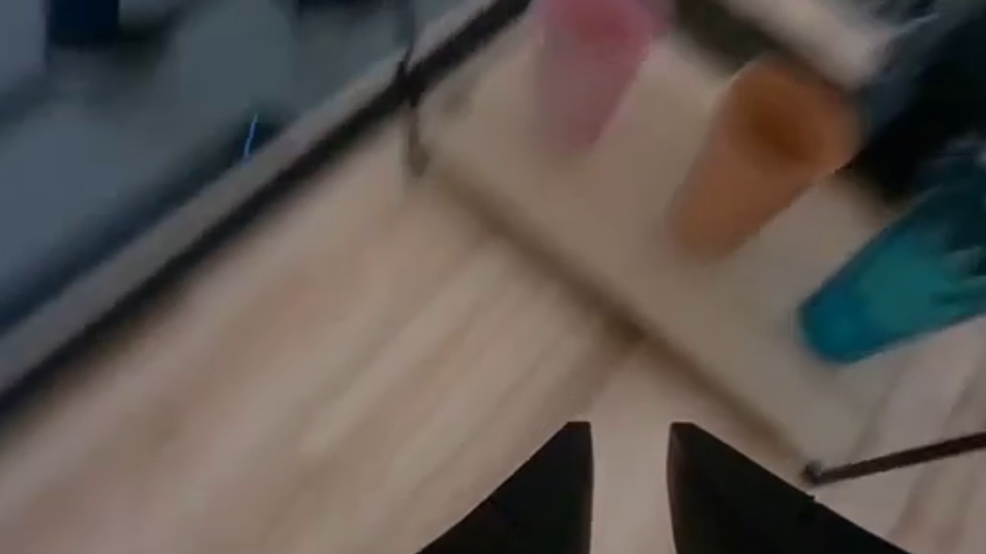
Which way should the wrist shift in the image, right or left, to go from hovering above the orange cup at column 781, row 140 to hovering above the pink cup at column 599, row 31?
left
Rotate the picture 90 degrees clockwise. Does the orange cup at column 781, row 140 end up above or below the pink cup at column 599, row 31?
below
